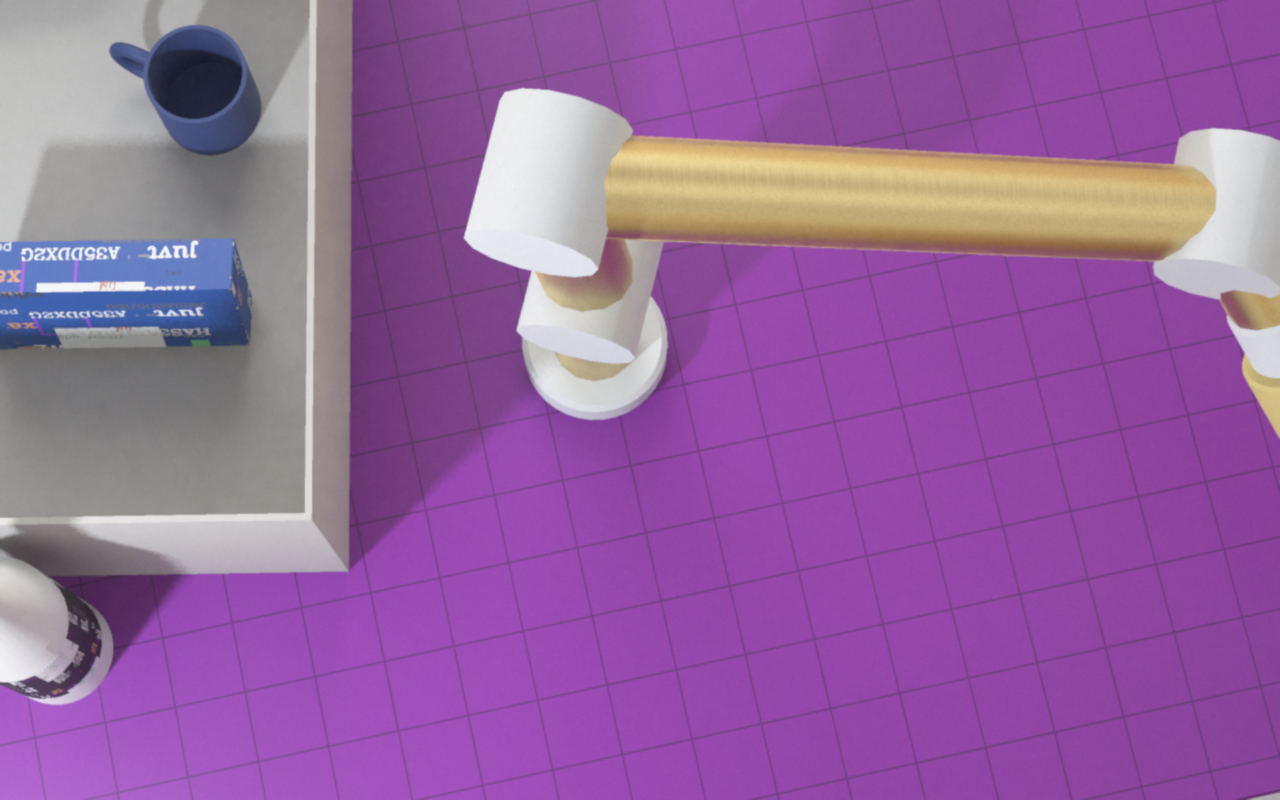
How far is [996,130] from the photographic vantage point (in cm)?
193.3

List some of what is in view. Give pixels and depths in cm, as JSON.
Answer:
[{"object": "mug", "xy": [197, 87], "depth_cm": 193.1}]

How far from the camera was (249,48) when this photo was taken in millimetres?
1942

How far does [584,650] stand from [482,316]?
0.252 meters

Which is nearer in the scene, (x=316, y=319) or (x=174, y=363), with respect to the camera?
(x=316, y=319)

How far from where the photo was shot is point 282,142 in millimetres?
1927

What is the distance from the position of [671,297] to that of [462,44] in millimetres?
246

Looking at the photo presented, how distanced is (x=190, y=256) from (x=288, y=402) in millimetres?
137

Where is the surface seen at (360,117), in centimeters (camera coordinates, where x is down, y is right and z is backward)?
(-20.7, -20.5, -193.4)

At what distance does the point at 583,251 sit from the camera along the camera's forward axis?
147.8cm

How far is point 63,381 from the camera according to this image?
74.37 inches

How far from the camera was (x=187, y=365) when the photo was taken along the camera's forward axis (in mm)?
1892

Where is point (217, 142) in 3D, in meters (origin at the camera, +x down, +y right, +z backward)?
(-0.185, -0.304, -1.899)

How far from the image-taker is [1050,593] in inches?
73.31

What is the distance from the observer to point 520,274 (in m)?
1.910

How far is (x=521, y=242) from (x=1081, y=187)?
0.345 metres

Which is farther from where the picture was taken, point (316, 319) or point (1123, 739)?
point (1123, 739)
